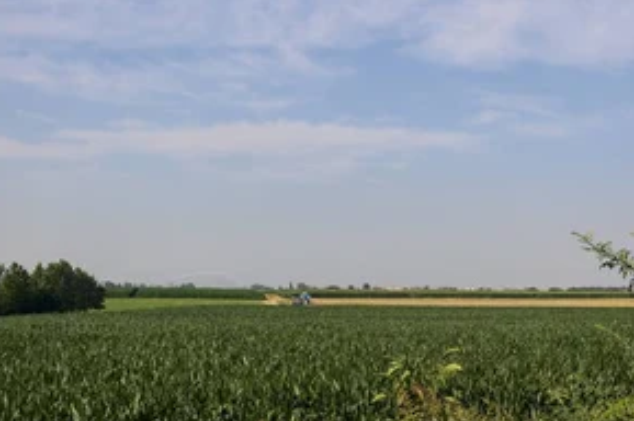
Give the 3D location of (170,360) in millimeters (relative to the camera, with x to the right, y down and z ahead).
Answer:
(-2500, 2580, 13772)

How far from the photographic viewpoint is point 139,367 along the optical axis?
12.8 m

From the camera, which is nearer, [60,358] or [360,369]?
[360,369]

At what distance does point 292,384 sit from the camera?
33.4ft

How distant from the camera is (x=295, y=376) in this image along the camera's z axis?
35.8ft

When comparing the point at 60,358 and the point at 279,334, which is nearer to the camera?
the point at 60,358

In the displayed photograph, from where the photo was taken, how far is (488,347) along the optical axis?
16.9 m

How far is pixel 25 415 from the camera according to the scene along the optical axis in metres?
8.74

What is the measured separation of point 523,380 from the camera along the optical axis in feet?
35.8

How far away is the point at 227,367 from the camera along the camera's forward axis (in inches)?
501

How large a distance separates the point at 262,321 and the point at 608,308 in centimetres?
3629

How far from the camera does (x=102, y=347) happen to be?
17930mm

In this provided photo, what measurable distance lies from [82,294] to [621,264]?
244 ft

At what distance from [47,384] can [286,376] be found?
325 cm

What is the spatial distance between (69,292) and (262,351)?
6297 centimetres

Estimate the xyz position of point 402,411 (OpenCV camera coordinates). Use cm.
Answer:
(76, 178, 700)

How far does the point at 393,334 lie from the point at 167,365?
10863 mm

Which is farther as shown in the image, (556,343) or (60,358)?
(556,343)

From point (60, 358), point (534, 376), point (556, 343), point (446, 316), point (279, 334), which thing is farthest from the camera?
point (446, 316)

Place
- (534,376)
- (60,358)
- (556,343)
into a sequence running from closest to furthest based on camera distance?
1. (534,376)
2. (60,358)
3. (556,343)

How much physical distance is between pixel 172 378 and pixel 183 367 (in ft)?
6.12

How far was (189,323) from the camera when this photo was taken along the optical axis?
109 ft

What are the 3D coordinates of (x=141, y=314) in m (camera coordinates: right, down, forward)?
(-11.12, 6.69, 51.61)
